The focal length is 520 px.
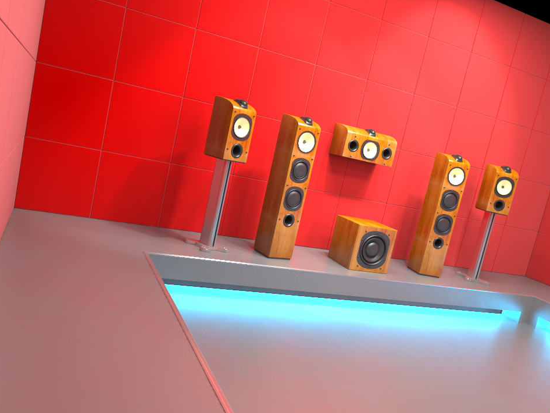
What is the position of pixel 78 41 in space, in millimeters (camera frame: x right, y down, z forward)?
(-1329, -1117, 3499)

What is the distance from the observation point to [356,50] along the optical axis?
4.29 metres

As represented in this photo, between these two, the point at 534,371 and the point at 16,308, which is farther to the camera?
the point at 534,371

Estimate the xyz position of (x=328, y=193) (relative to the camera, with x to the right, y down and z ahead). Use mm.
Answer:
(465, -108, 4458)

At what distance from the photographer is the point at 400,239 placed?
15.9 feet

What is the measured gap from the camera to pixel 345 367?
2.74m

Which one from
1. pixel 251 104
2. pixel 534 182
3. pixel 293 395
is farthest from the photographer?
pixel 534 182

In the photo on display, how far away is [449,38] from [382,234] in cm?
195

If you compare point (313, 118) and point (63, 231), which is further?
point (313, 118)

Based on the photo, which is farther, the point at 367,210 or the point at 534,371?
the point at 367,210

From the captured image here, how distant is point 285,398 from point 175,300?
1.16m

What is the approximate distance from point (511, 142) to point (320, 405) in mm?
3876

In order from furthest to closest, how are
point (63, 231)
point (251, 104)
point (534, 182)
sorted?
point (534, 182) > point (251, 104) > point (63, 231)

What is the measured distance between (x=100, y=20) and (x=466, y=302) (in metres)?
3.53

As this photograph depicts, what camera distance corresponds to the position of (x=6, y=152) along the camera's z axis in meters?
2.30

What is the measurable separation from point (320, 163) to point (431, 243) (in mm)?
1154

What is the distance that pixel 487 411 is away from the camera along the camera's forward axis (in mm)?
2581

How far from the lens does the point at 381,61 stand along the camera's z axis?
14.4 ft

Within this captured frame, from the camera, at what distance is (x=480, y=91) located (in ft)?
15.9

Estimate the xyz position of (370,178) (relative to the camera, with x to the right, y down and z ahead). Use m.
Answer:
(0.85, -0.25, 4.59)

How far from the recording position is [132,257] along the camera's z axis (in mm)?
2988

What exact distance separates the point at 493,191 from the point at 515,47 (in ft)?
4.88

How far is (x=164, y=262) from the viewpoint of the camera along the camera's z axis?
3.21m
